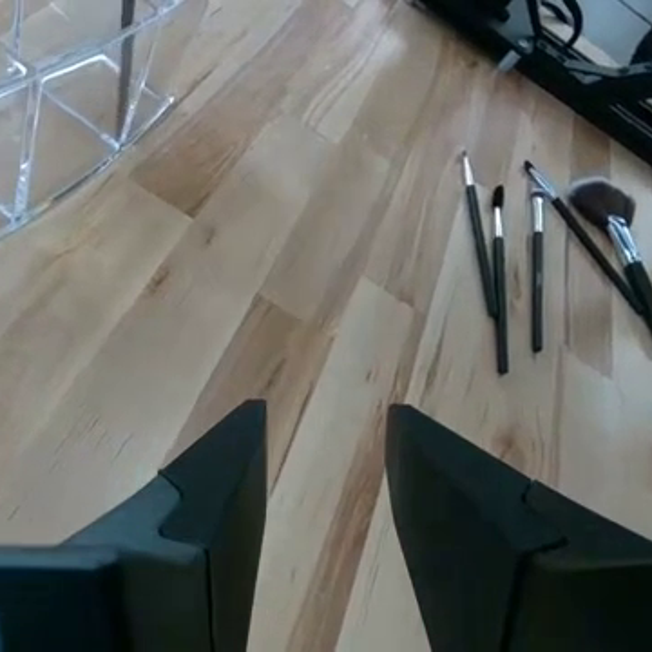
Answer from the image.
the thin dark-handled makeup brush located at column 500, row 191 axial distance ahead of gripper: 33 cm
